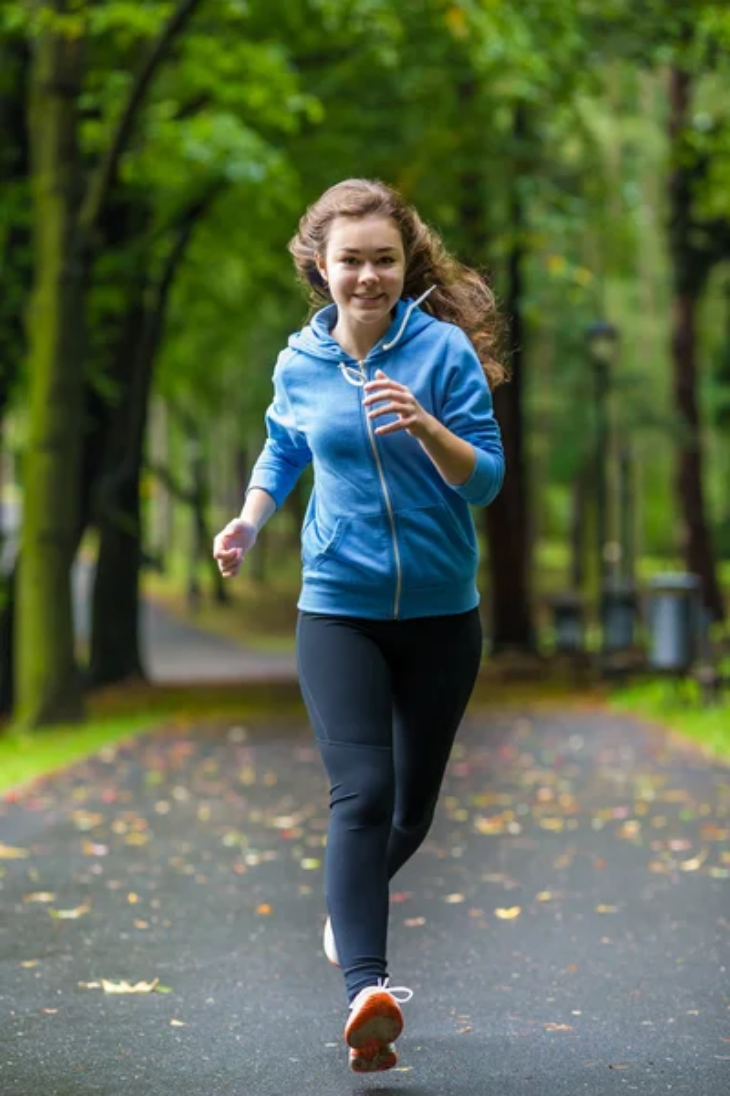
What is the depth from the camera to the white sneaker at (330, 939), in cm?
489.3
